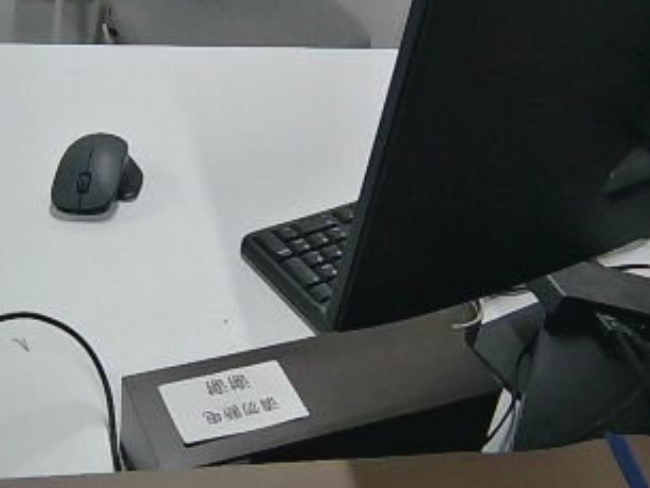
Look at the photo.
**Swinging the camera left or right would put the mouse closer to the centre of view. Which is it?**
Left.

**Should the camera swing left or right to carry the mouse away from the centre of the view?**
Right.

